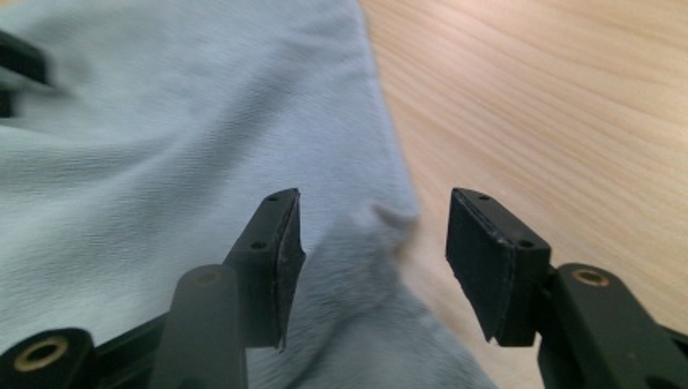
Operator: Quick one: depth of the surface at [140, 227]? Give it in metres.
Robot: 0.176 metres, roughly.
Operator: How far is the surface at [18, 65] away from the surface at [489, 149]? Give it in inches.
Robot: Straight line: 11.5 inches.
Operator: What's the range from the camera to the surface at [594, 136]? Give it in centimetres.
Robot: I'd say 16.4 centimetres.
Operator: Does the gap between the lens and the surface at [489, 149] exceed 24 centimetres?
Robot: No
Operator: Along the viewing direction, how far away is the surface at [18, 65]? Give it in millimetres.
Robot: Close to 225 millimetres.
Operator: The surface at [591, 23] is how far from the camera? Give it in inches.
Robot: It's about 7.8 inches away.
